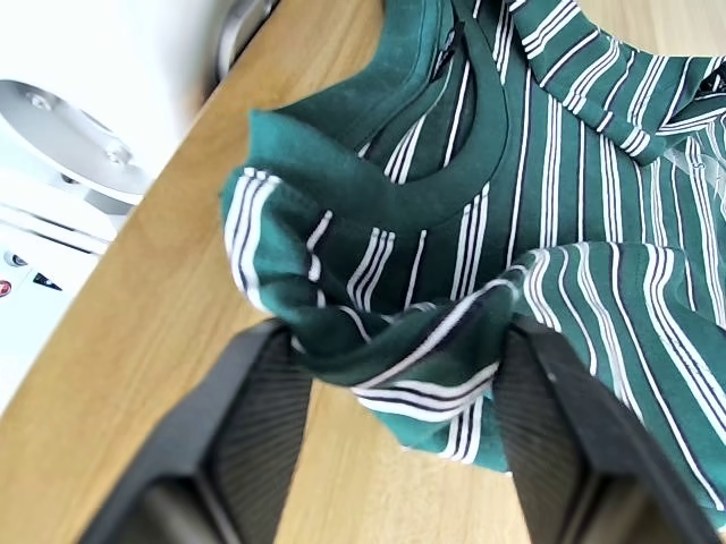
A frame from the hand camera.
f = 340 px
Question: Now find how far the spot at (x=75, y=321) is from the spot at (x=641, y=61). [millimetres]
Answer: 347

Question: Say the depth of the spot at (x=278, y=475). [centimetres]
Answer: 7.5

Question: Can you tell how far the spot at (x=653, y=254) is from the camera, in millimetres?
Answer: 184

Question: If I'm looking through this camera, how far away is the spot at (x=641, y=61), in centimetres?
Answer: 23.4

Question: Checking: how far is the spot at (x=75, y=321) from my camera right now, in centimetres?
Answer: 9.7

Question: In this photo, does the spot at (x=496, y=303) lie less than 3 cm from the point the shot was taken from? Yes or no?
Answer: no

